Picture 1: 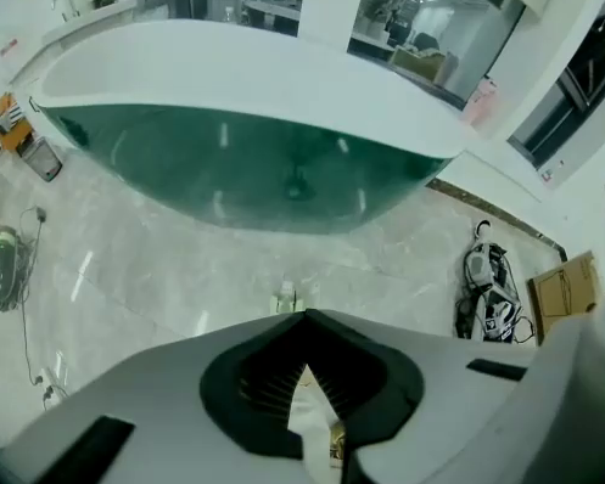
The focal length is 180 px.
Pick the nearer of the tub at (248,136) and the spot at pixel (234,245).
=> The tub at (248,136)
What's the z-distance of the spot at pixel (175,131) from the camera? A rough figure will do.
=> 23 cm
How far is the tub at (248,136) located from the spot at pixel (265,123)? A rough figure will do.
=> 4 cm
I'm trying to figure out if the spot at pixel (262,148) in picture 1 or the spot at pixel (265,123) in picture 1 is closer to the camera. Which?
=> The spot at pixel (265,123) in picture 1
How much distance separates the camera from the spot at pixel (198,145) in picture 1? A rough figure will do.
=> 26 cm
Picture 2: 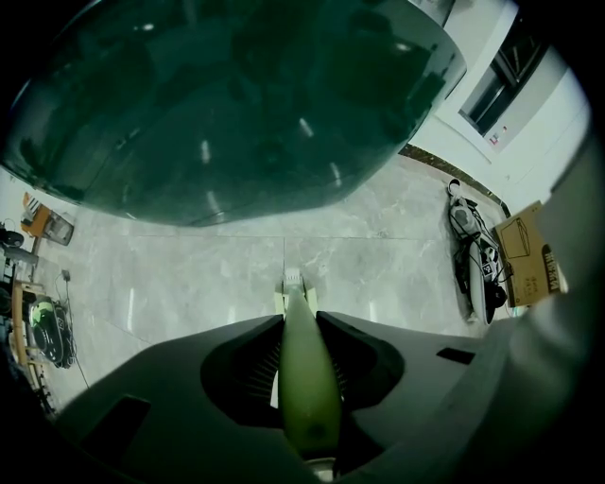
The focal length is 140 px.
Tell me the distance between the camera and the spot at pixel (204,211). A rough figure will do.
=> 35 cm
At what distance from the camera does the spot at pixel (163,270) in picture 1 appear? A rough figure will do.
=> 65 cm
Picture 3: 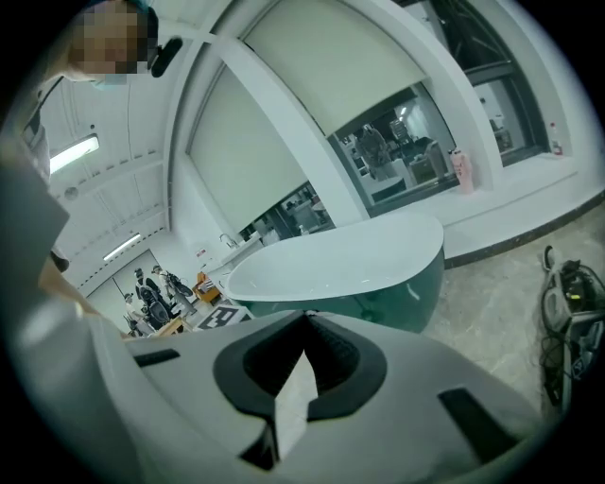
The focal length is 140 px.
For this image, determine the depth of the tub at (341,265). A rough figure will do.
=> 98 cm
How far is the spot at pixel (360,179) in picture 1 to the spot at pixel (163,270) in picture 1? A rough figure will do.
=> 78 cm
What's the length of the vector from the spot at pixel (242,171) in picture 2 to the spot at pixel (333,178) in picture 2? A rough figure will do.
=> 21 cm
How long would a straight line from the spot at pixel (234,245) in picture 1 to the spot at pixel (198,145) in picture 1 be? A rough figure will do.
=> 50 cm
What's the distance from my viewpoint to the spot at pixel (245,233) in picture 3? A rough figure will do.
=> 209 cm
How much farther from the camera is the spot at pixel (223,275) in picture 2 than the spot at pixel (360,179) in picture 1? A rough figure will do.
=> 8 cm
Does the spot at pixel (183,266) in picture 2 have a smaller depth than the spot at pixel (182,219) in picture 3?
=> Yep
